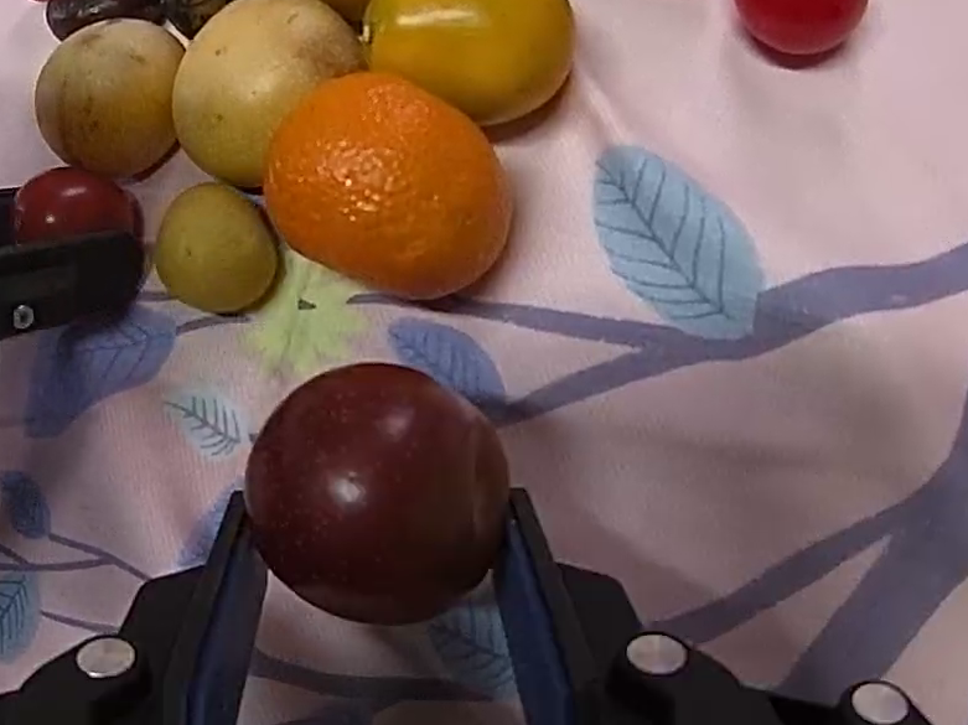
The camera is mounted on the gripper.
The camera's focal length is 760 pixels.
Input: Please estimate how far the orange fruit at 383,184 lies from the dark red fruit at 377,486. Roughly is fine.
Output: 52 mm
Input: How far is the dark red fruit at 377,486 from me, looking through this camera? Roughly is fine.
Output: 96 mm
Input: What is the distance between the camera and the orange fruit at 383,184? Roughly is fine.
Output: 124 mm
Input: To grasp the orange fruit at 383,184, what opening width is needed? Roughly is fine.
Output: 46 mm
Input: In the real world, how wide is the dark red fruit at 377,486? Roughly is fine.
Output: 36 mm
